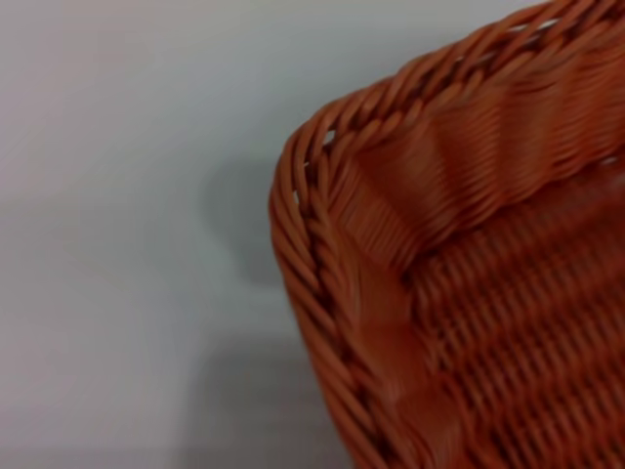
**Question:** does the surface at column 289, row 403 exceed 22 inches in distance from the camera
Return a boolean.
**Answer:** False

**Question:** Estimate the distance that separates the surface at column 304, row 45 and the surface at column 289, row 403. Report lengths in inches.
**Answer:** They're about 7.0 inches apart.

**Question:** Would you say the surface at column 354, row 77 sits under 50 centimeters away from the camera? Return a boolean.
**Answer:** True

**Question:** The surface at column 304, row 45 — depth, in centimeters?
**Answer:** The surface at column 304, row 45 sits about 30.6 centimeters away.

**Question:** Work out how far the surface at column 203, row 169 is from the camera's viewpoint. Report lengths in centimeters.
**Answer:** About 28.3 centimeters from the camera.

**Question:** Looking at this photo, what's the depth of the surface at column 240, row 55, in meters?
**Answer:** Depth: 0.301 meters.

